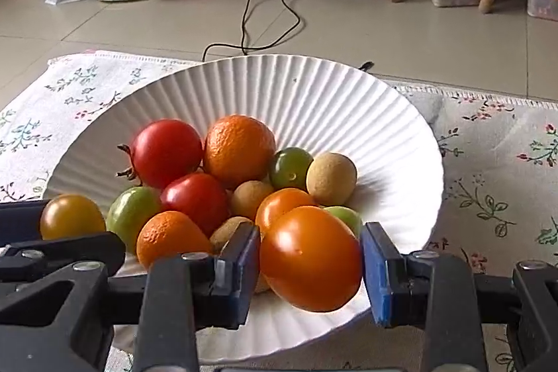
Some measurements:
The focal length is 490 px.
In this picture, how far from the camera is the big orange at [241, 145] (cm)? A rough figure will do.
25 cm

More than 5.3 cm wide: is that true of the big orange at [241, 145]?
no

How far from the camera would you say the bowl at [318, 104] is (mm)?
289 mm

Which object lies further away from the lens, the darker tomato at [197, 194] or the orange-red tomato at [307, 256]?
the darker tomato

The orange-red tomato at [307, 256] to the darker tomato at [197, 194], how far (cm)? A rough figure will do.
12 cm

